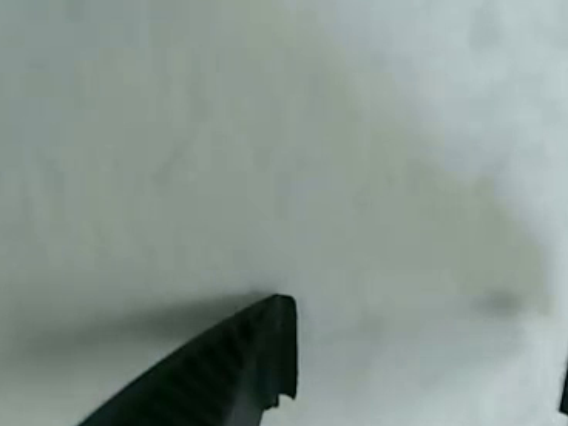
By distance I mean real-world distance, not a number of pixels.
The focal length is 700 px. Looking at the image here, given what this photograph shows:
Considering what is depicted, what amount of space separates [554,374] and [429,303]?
0.093 feet

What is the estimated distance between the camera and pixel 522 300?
0.128 m

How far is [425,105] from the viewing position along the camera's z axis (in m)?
0.122

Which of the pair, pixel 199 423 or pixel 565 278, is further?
pixel 565 278

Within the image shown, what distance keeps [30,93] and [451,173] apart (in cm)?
7.2

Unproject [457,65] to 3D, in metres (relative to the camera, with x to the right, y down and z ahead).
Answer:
(0.030, -0.026, 0.121)

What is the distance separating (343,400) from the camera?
127 millimetres

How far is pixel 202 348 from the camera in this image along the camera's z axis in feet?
0.360

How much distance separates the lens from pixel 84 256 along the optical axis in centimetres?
11.9

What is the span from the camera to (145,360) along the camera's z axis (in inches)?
4.80

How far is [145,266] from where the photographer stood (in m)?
0.120

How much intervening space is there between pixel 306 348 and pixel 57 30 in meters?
0.068

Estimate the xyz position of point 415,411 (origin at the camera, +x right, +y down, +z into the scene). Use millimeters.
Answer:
(24, 37, 129)

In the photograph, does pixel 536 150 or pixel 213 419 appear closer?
pixel 213 419

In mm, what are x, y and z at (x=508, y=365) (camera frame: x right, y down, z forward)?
(42, 28, 129)

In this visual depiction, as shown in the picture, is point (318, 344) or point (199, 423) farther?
point (318, 344)

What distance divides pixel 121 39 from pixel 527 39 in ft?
0.228

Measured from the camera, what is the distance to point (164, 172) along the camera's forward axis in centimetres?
11.8

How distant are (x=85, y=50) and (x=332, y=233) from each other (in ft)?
0.167

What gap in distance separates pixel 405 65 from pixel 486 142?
2.0cm

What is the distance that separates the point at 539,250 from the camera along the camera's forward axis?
127mm
